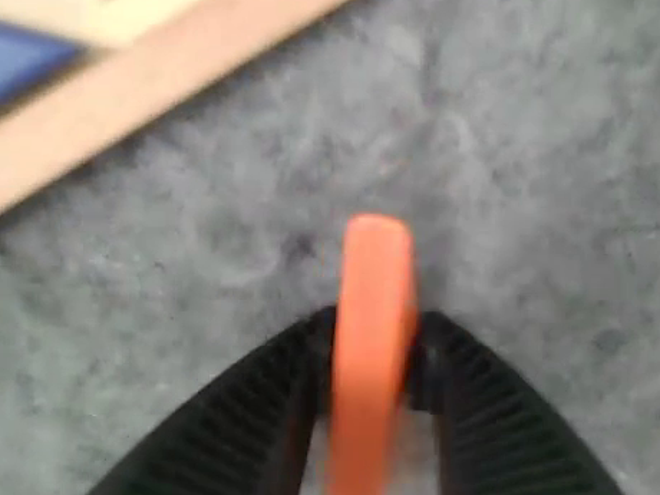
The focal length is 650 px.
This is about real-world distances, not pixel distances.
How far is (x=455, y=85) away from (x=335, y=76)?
0.064 ft

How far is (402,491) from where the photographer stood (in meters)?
0.132

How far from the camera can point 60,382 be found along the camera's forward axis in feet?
0.380

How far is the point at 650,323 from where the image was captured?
0.121 m

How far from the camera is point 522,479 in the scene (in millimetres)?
85

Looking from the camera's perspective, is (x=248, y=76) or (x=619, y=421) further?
(x=619, y=421)

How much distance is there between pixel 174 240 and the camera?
10.9 centimetres

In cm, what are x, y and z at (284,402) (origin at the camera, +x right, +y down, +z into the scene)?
(-0.7, 2.4, 10.2)

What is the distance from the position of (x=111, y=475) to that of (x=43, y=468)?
44 millimetres

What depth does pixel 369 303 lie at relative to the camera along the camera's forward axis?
0.107m

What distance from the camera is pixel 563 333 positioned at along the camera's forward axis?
0.395ft

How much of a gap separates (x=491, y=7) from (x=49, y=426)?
4.03 inches

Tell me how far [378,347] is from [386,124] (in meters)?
0.037

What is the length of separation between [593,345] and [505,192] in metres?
0.037

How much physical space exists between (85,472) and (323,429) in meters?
0.043

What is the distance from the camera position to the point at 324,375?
115 mm

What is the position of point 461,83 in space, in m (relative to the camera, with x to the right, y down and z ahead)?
(0.021, -0.026, 0.103)

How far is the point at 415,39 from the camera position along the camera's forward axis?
100mm

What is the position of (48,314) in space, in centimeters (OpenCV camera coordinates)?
(-4.6, 1.1, 11.2)

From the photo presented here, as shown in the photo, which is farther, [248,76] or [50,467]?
[50,467]
